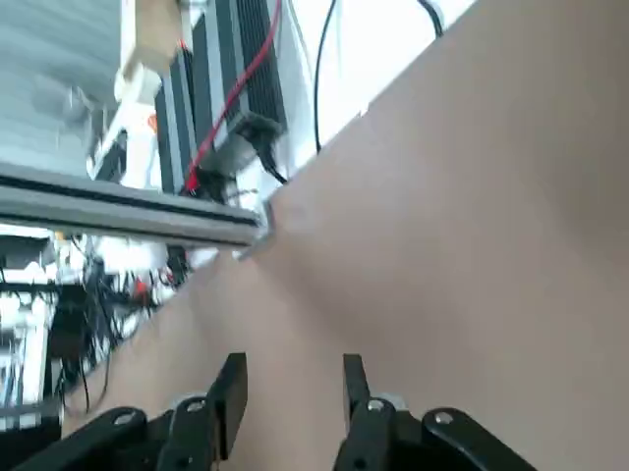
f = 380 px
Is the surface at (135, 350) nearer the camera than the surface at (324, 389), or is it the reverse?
the surface at (324, 389)
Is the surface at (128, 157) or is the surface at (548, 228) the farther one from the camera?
the surface at (128, 157)
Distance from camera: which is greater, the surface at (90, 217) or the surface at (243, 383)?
the surface at (90, 217)
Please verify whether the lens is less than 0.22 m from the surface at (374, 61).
no
